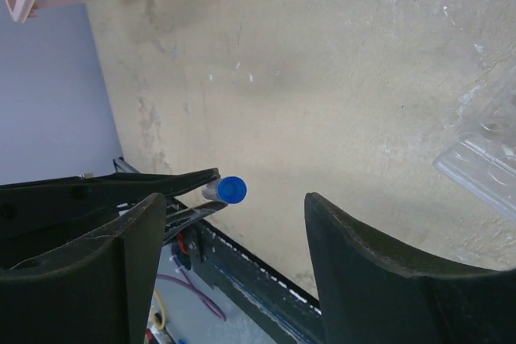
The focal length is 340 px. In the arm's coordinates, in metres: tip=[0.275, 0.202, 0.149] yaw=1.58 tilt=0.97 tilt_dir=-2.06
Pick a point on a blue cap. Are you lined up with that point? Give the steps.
Blue cap: at (232, 189)
Where the gripper would land if lowered straight down: (400, 125)
Gap right in the image ≈ -0.008 m
Gap up in the image ≈ -0.003 m
Image right, in the arm's axes = (cos(yaw), sin(yaw)) = (cos(1.58), sin(1.58)) = (-0.009, 1.000)
Image up, in the arm's axes = (-sin(yaw), cos(yaw)) = (-1.000, -0.009)
Move = gap right × image right + gap up × image up = -0.008 × (-0.009, 1.000) + (-0.003) × (-1.000, -0.009) = (0.003, -0.008) m
Goal = tip + move = (0.275, 0.202) + (0.003, -0.008) = (0.278, 0.194) m
Distance to move = √(0.003² + (-0.008)²) = 0.009 m
Lined up (within 0.02 m)? 0.009 < 0.02, so yes
